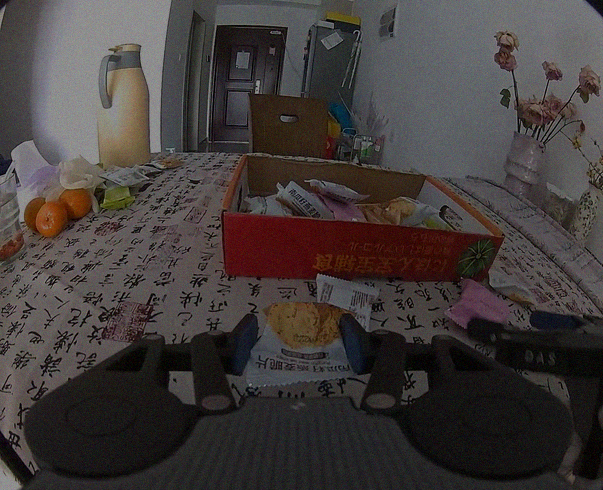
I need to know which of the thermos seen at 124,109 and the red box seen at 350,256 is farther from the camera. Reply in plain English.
The thermos lies farther out.
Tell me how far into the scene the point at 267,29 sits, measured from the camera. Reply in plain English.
It's 353.9 centimetres away.
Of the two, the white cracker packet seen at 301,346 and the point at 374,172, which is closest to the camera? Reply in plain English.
The white cracker packet seen at 301,346 is nearer.
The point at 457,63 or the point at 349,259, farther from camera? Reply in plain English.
The point at 457,63 sits farther back.
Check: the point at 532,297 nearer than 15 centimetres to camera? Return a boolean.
false
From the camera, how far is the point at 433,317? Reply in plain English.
Estimated at 25.2 centimetres.
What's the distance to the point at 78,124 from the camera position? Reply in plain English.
207.1 centimetres.
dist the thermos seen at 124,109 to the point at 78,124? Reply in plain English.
It's about 270.8 centimetres.
